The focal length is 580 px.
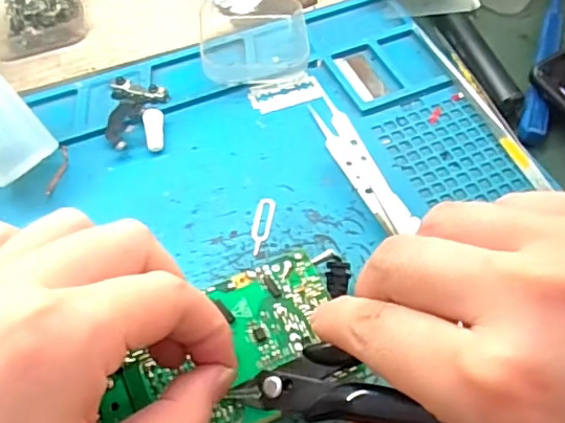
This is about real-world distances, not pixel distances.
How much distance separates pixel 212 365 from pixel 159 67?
0.684ft

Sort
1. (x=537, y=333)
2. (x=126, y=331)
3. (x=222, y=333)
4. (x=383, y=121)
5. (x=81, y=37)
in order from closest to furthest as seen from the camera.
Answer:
(x=537, y=333), (x=126, y=331), (x=222, y=333), (x=383, y=121), (x=81, y=37)

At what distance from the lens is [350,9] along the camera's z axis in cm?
38.2

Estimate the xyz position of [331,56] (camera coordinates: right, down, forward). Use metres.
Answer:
(0.030, -0.094, 0.356)

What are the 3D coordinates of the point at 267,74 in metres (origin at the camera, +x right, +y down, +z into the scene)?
(-0.009, -0.080, 0.345)

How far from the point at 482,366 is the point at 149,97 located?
0.251 m

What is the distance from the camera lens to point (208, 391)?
0.609 ft

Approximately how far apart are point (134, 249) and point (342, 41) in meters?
0.229

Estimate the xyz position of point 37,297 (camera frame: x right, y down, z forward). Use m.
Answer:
(-0.064, 0.022, 0.151)

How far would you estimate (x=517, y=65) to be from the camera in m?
0.363

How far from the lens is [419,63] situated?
0.354 m

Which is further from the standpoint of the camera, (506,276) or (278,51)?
(278,51)

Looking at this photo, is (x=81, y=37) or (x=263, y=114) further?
(x=81, y=37)

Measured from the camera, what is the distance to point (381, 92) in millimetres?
343

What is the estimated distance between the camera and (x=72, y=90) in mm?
333

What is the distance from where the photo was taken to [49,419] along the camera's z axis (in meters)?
0.139

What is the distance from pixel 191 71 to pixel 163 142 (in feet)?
0.171

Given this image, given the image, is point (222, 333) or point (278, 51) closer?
point (222, 333)

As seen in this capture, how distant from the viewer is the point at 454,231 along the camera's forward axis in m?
0.168

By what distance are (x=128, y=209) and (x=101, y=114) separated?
0.212 ft

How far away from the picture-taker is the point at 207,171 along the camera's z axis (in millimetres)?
309

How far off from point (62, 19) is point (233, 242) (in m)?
0.194

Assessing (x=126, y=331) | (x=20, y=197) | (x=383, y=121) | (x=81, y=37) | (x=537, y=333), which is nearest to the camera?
(x=537, y=333)
